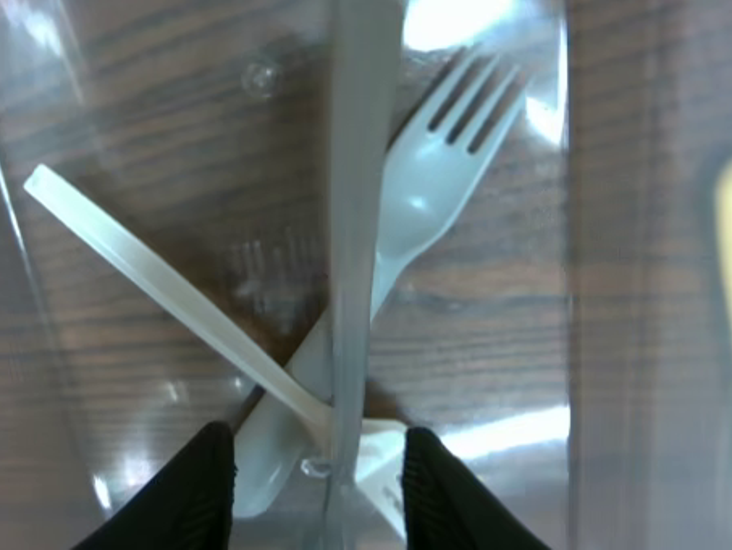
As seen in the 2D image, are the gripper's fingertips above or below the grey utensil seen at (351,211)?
below
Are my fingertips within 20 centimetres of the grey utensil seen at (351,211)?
yes
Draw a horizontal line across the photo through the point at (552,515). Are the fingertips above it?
yes
